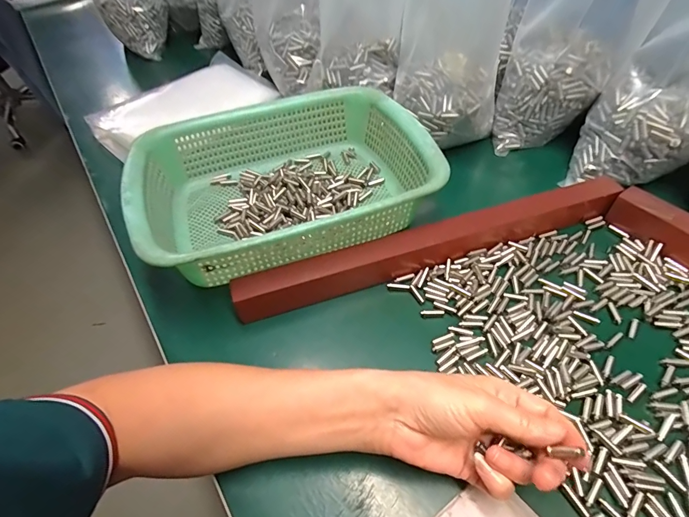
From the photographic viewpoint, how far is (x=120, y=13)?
25.79 inches

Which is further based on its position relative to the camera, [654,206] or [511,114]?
[511,114]

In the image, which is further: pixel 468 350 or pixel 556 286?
pixel 556 286

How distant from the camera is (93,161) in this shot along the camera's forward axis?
51.8cm

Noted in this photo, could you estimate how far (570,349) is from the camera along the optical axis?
320mm

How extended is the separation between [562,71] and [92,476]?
1.828 ft

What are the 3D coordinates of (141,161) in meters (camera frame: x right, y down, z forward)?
(-0.210, -0.100, 0.400)

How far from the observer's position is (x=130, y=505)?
0.378 meters

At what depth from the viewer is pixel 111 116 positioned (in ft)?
1.764

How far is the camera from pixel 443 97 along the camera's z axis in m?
0.444

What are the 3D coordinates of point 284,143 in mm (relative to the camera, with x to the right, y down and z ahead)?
(-76, -145, 488)

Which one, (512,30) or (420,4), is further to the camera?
(512,30)

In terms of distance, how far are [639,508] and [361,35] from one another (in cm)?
54.1

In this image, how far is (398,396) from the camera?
0.243 meters

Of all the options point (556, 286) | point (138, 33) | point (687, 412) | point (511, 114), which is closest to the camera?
point (687, 412)

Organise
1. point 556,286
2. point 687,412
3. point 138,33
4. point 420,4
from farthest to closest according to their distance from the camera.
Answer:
point 138,33 > point 420,4 > point 556,286 > point 687,412

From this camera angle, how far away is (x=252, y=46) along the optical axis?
63.4cm

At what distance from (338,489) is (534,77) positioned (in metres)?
0.467

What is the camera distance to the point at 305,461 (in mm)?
278

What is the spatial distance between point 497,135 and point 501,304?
0.258 metres

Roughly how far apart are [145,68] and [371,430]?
2.410 feet

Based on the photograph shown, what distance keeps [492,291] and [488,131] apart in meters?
0.251

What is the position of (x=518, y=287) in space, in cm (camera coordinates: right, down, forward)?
(16.4, 2.8, 36.4)
